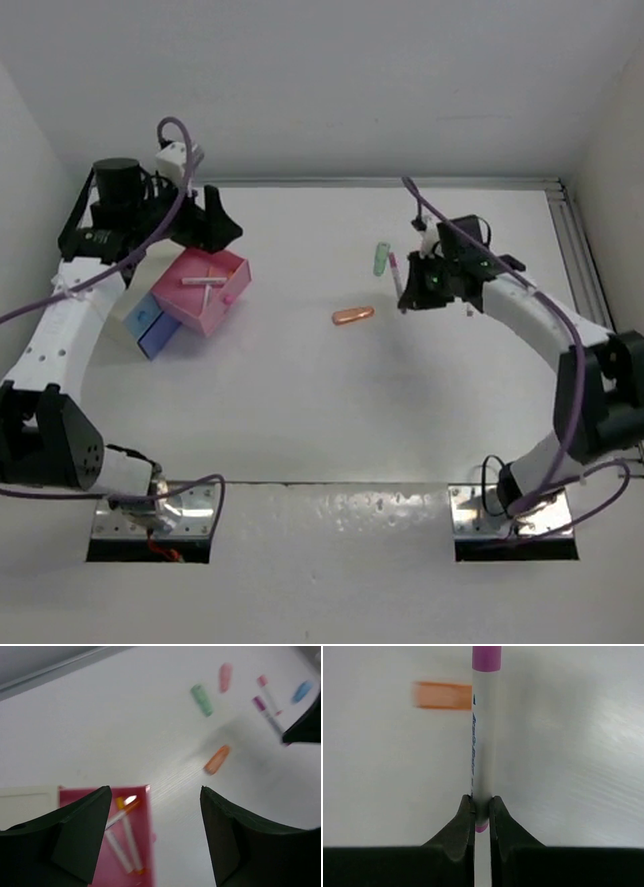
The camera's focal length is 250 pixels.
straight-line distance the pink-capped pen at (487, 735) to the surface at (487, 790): 0.03 m
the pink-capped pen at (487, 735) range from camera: 0.13 m
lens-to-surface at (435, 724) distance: 0.26 m
